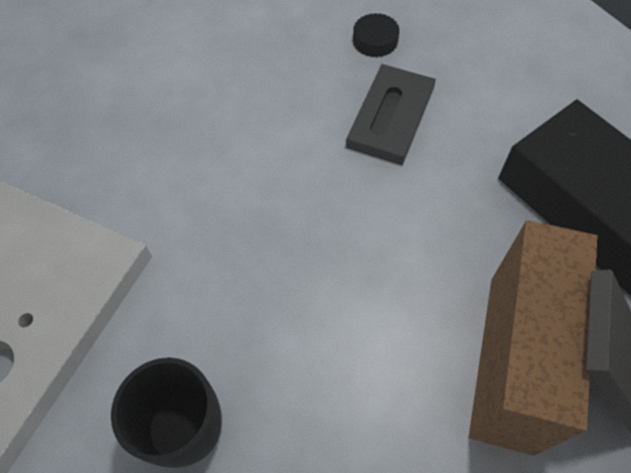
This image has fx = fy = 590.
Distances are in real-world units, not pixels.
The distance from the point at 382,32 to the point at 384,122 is 0.079 m.
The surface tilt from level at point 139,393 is 88 deg.
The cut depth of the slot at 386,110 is 0.005 m.
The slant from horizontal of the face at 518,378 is 0 deg.
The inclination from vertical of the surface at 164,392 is 8 deg.
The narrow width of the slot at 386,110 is 0.011 m.
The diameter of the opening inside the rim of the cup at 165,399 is 0.042 m.
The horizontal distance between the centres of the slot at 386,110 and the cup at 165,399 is 0.237 m.
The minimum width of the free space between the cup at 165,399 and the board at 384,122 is 0.181 m.
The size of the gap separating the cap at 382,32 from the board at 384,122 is 0.015 m.
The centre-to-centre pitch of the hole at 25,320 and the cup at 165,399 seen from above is 0.106 m.
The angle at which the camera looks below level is 62 deg.
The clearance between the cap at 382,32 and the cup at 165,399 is 0.265 m.
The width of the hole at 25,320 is 0.008 m.
